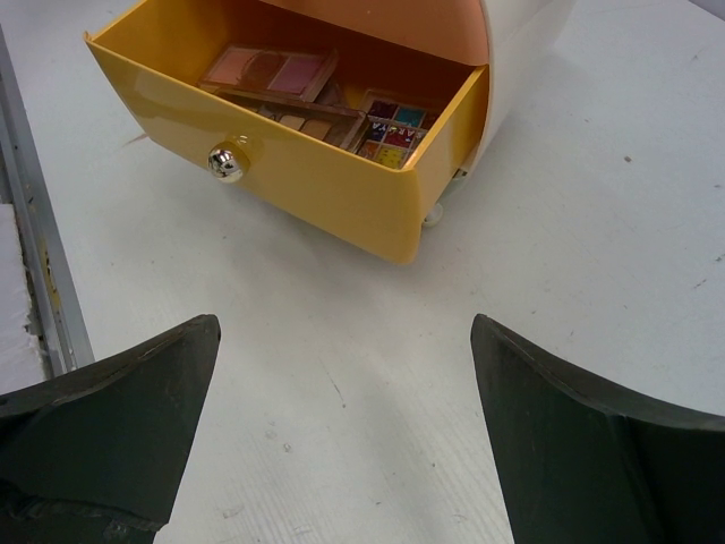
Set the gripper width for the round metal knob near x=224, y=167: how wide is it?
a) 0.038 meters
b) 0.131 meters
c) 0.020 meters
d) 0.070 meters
c)

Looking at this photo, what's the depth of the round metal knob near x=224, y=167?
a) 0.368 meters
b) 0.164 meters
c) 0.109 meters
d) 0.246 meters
d)

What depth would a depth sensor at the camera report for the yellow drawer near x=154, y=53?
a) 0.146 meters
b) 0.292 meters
b)

